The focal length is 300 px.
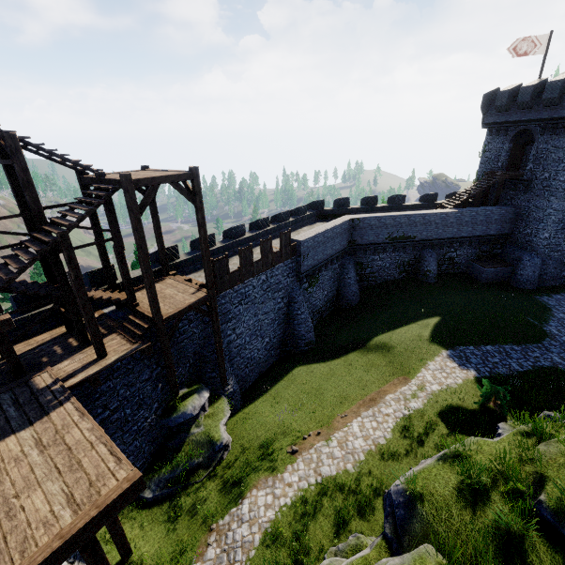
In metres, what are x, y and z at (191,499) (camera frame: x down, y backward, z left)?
(9.40, -13.04, 3.93)

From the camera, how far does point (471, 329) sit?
73.5 feet

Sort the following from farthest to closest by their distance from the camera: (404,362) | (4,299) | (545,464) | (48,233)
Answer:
(4,299) → (404,362) → (48,233) → (545,464)

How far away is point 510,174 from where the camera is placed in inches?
1118

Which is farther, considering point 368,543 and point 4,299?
point 4,299

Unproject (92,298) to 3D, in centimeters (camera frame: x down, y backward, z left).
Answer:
(69, -1252, 804)

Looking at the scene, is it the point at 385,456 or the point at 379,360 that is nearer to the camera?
the point at 385,456

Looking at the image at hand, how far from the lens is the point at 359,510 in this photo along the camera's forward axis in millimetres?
11778

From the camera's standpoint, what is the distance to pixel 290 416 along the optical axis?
17.1 meters

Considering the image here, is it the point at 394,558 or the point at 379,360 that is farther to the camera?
the point at 379,360

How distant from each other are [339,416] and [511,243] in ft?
87.3

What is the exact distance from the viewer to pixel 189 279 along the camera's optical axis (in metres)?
16.5

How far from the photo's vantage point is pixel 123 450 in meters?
12.4

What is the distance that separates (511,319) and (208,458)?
23.6 m

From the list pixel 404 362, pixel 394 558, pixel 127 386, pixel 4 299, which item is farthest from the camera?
pixel 4 299

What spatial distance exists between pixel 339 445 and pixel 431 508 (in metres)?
6.84

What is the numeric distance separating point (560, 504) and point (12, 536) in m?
12.2

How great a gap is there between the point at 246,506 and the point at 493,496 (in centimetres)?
877

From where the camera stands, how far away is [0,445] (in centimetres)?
829

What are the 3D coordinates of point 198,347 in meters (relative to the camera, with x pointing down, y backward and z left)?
(3.64, -16.74, 4.71)

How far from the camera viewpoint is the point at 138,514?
12.2 meters

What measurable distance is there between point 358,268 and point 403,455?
745 inches

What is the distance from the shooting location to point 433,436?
14.6 meters
